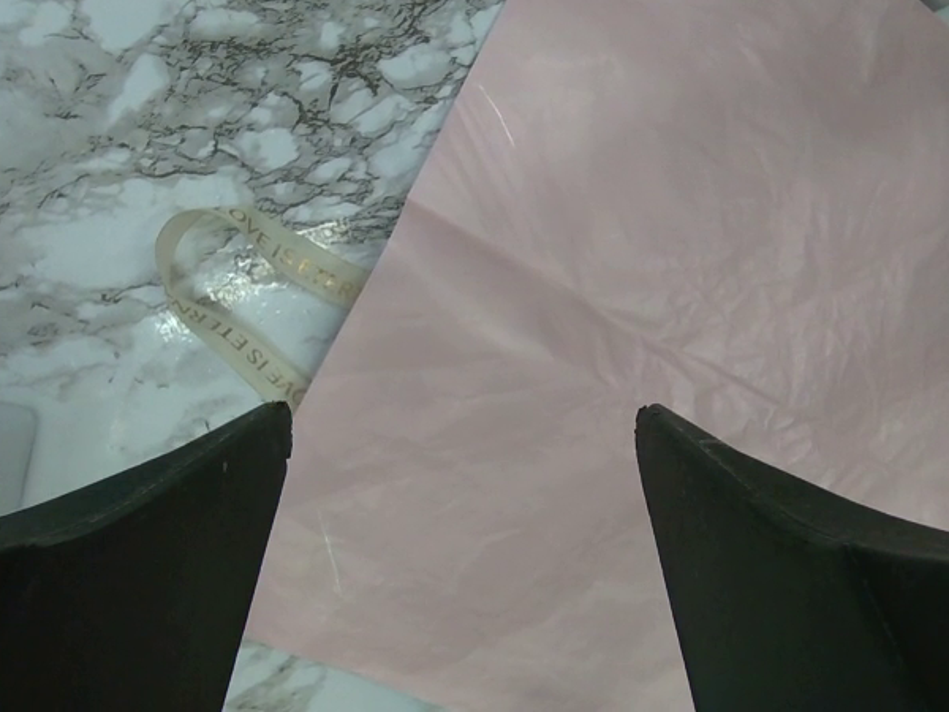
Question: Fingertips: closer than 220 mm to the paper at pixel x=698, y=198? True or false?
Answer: false

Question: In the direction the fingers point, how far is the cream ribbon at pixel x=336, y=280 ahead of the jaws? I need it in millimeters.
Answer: 168

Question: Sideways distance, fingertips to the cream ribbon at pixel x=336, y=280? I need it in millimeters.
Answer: left: 78

